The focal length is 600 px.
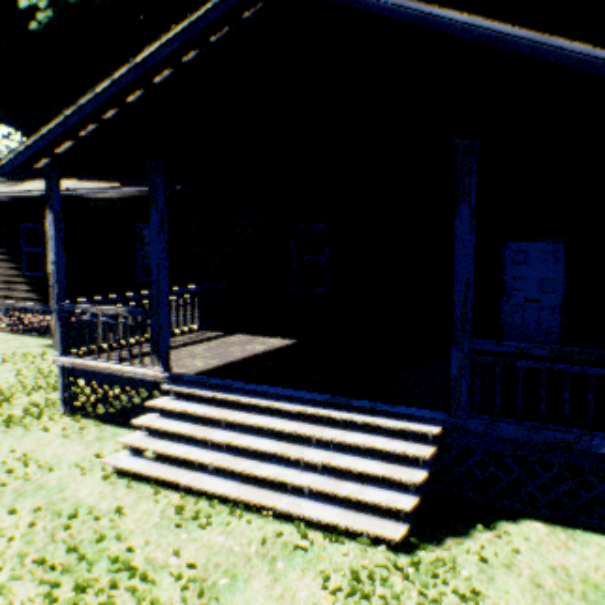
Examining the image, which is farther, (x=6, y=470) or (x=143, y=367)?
(x=143, y=367)

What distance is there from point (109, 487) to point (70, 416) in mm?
3553

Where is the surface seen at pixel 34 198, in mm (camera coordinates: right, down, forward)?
(-8209, -3192, 18846)

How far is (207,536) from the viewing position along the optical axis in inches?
267

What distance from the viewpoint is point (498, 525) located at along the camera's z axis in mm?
6930

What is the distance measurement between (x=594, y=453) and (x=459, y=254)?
276 centimetres

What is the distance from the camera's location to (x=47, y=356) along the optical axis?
16.6 metres

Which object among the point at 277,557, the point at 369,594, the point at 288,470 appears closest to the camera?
the point at 369,594

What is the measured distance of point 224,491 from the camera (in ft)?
24.7

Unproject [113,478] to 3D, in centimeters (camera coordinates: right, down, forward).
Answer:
(-259, 244, 840)

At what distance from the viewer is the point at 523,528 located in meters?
6.83

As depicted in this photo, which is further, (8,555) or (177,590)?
(8,555)

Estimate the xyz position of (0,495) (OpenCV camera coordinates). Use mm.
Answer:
(-3881, 2499, 7917)

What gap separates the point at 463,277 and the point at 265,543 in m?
3.83

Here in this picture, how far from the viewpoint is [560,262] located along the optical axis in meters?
11.3

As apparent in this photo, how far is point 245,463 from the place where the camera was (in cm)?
790

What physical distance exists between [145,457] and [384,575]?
13.5 feet

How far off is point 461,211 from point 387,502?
3508 mm

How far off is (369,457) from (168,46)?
20.6 ft

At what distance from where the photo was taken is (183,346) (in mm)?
12620

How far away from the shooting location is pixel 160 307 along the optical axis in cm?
984

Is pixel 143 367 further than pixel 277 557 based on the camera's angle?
Yes

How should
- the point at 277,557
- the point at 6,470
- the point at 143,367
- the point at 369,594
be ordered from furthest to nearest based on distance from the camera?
the point at 143,367
the point at 6,470
the point at 277,557
the point at 369,594
